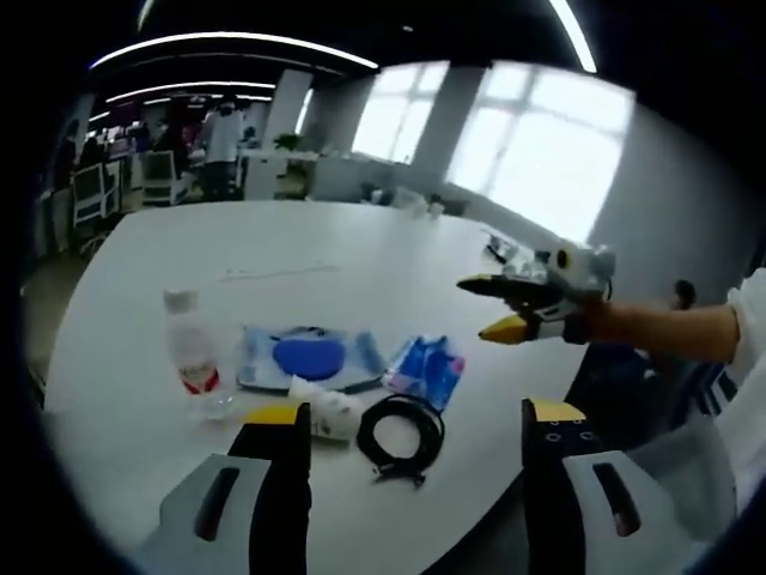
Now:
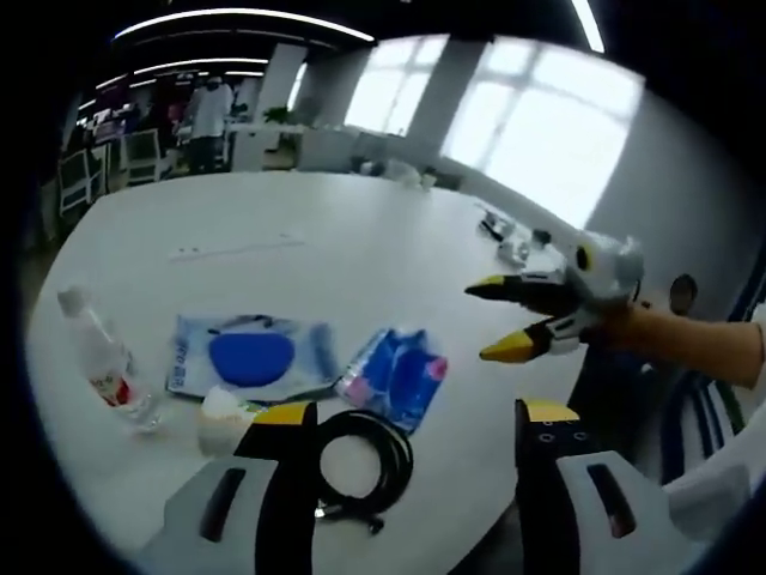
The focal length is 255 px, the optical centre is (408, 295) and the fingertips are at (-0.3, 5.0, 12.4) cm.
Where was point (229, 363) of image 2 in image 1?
[291, 362]
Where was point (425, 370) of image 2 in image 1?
[448, 367]
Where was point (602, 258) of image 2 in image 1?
[579, 257]
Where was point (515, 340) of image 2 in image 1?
[509, 321]
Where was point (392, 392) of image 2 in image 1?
[426, 380]
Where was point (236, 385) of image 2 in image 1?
[300, 379]
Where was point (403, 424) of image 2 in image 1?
[435, 405]
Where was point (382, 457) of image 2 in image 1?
[420, 429]
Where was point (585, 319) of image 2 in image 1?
[568, 308]
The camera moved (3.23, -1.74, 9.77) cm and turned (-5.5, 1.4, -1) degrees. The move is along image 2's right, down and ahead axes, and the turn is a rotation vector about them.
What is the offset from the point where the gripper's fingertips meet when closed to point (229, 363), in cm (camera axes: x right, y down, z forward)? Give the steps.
In image 1: (291, 362)
Lens distortion: too large to triangulate
Estimated depth ≈ 22.7 cm
Right of the camera ≈ -20.3 cm
Down from the camera ≈ 7.7 cm
From the fingertips = (right, down, depth) − fingertips = (-20.3, 7.7, 22.7) − (-0.3, 5.0, 12.4) = (-20.0, 2.7, 10.3) cm
Between the fingers? no
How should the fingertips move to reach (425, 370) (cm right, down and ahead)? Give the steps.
In image 1: (448, 367)
Lens distortion: small
Corrected for the turn = (448, 367) rotated by (5.5, -1.4, 1) degrees = (440, 342)
Parallax in y = 342 − 370 = -28 px
Pixels from centre = 342 − 295 = 47 px
Depth = (focal length × move down − pixels from centre × move ahead) / parallax = (255 × (-1.74) − 47 × 9.77) / (-28) = (-443.7 − 459.19) / (-28) = -902.89 / (-28) = 32.2 cm
Right of the camera ≈ 2.2 cm
Down from the camera ≈ 9.8 cm
From the fingertips = (right, down, depth) − fingertips = (2.2, 9.8, 32.2) − (-0.3, 5.0, 12.4) = (2.5, 4.8, 19.8) cm
Between the fingers? no
